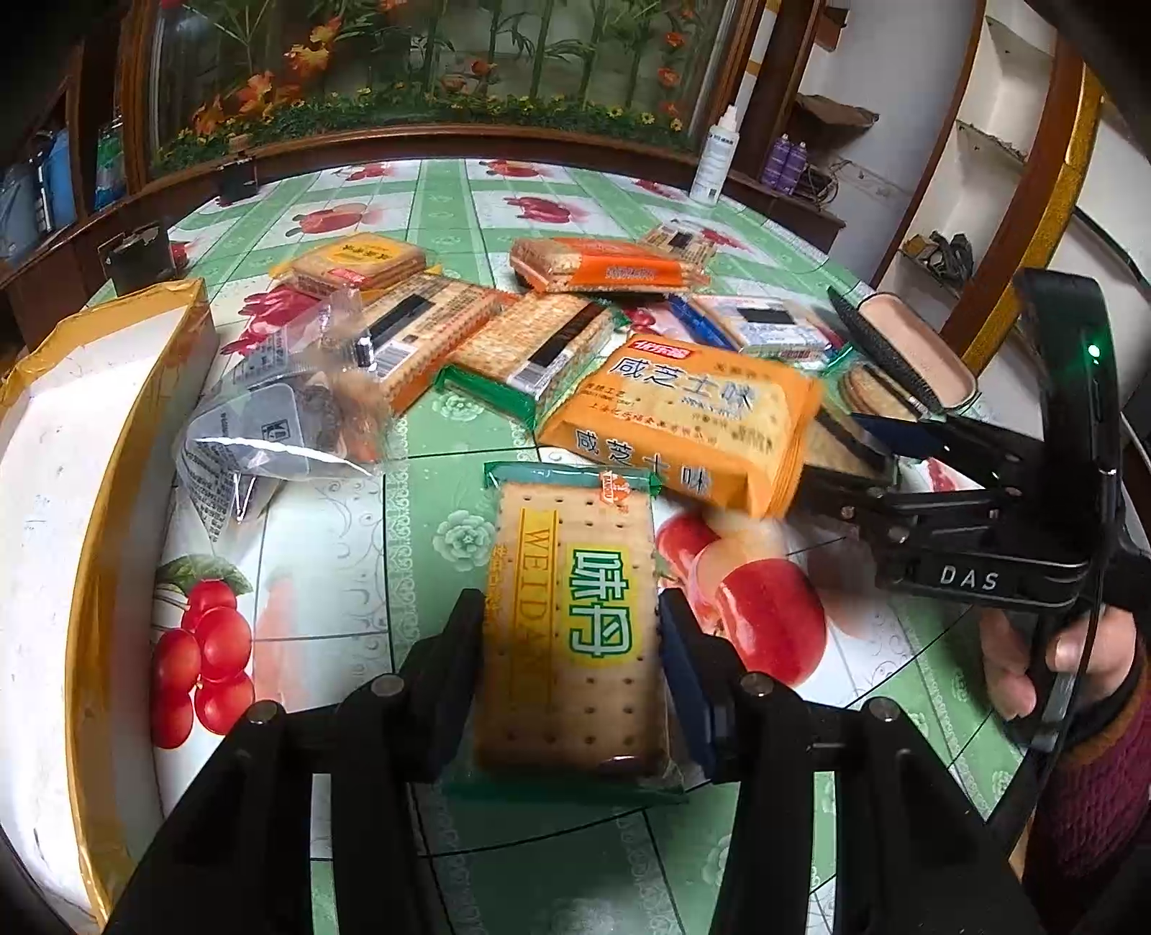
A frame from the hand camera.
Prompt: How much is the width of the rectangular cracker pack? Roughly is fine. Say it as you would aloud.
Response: Two inches

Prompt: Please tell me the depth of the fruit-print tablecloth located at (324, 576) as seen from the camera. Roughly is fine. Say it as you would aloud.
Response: Five inches

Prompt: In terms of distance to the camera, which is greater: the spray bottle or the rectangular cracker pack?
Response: The spray bottle

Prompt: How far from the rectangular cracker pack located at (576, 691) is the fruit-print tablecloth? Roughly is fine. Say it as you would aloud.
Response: Three inches

